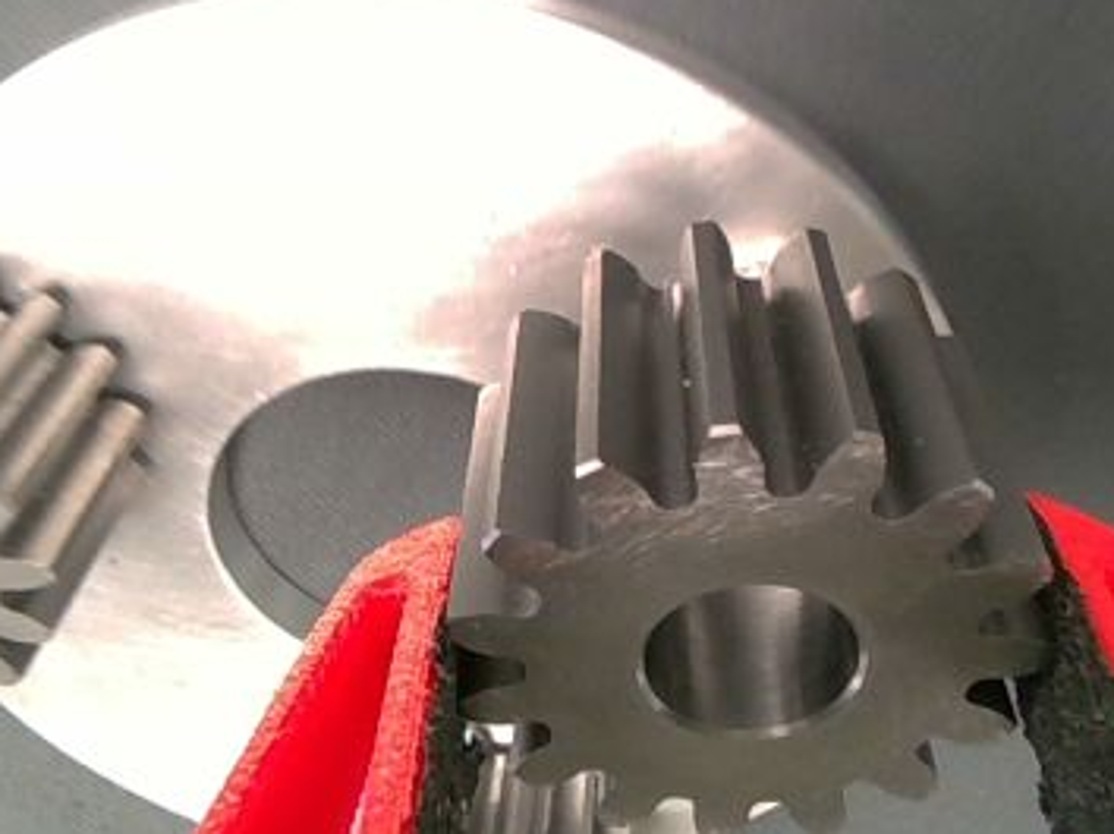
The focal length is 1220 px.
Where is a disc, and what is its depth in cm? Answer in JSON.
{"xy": [294, 180], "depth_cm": 12.5}
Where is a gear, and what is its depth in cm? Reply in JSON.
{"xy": [747, 580], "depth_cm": 8.0}
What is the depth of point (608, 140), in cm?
12.3
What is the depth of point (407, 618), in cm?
8.1
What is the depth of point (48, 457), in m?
0.122
